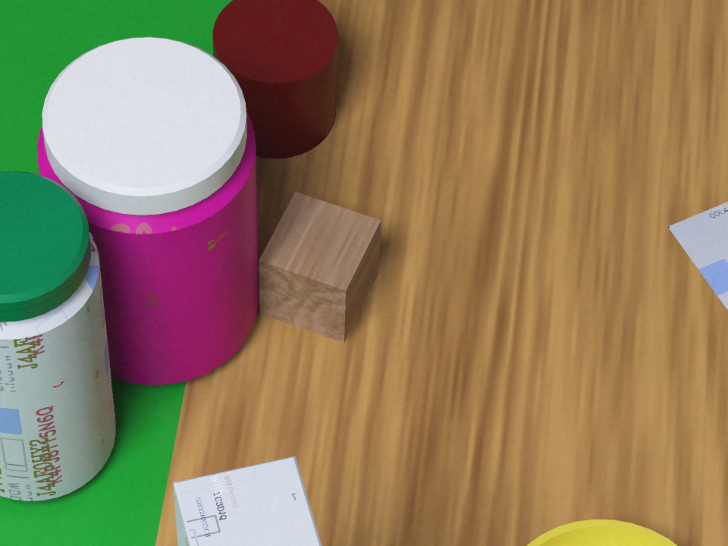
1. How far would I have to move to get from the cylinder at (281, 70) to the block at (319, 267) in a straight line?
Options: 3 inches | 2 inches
3 inches
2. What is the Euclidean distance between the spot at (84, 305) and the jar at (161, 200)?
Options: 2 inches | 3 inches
2 inches
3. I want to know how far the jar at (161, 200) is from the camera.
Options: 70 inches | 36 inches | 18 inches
36 inches
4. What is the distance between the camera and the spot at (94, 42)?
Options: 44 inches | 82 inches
44 inches
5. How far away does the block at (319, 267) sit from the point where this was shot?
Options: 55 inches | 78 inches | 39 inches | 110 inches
39 inches
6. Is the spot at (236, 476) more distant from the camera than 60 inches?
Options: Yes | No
No
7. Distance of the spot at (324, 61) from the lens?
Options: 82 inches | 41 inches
41 inches
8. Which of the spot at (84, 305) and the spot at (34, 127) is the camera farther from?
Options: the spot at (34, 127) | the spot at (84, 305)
the spot at (34, 127)
